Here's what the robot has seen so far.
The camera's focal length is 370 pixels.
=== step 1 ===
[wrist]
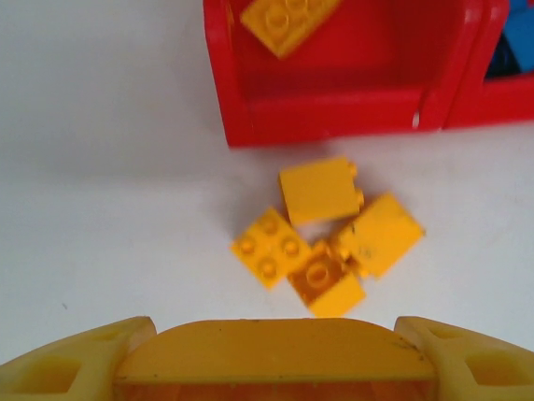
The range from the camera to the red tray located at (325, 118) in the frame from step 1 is 19.8 cm.
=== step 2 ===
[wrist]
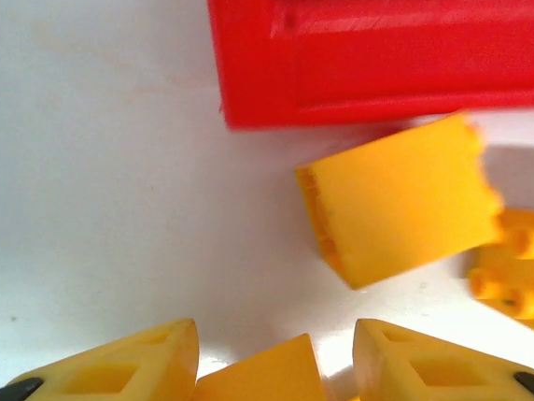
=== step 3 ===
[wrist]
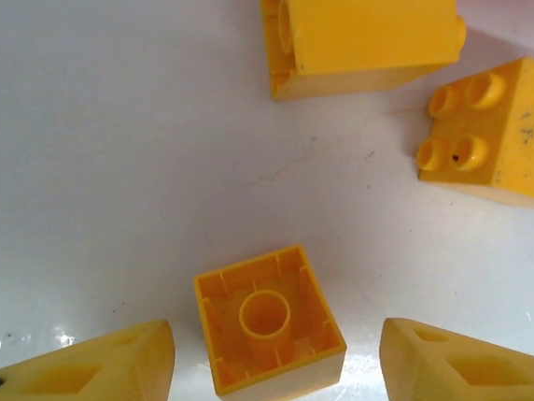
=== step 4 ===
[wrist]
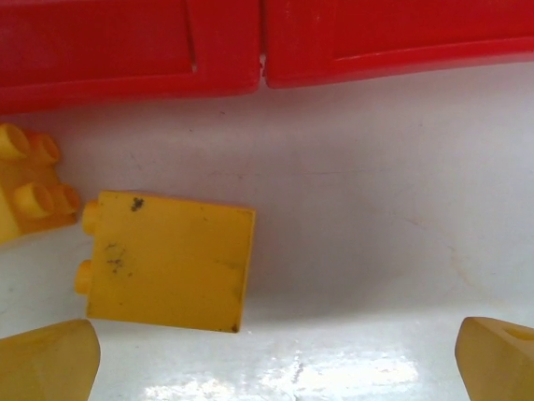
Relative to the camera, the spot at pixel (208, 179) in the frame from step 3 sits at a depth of 10.8 cm.
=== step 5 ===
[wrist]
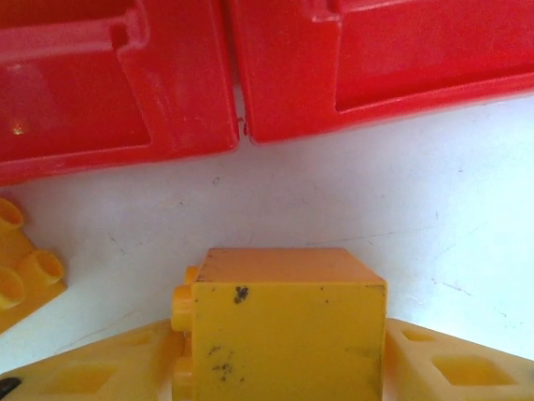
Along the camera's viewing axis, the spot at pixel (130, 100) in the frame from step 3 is 10.3 cm out.
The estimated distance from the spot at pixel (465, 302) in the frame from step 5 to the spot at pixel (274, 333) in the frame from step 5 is 6.8 cm.
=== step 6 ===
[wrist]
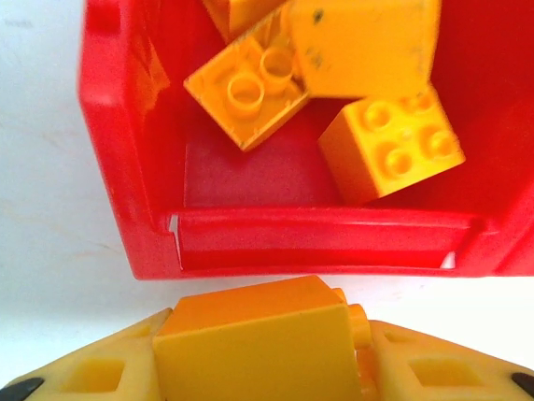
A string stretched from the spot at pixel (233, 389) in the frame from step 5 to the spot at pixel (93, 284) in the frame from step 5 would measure 5.2 cm.
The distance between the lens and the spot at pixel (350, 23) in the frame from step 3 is 8.0 cm.
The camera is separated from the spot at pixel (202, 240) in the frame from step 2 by 11.5 cm.
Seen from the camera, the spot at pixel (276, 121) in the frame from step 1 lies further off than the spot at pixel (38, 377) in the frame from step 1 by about 13.2 cm.
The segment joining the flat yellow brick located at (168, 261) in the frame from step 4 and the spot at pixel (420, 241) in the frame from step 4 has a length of 8.8 cm.
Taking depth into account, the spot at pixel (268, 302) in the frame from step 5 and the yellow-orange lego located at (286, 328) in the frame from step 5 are 0.6 cm apart.
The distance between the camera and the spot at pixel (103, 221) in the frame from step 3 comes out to 10.5 cm.
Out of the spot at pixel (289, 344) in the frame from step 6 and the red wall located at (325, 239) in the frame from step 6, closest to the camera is the spot at pixel (289, 344) in the frame from step 6.
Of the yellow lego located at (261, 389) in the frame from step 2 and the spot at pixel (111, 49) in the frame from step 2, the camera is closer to the yellow lego located at (261, 389) in the frame from step 2.
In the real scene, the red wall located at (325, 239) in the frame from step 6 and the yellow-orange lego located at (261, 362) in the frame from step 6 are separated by 4.5 cm, point to point.
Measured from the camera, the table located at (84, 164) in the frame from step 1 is 23.3 cm away.
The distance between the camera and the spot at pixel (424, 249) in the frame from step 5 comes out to 10.5 cm.
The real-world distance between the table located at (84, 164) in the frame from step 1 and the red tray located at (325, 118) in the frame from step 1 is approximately 15.4 cm.
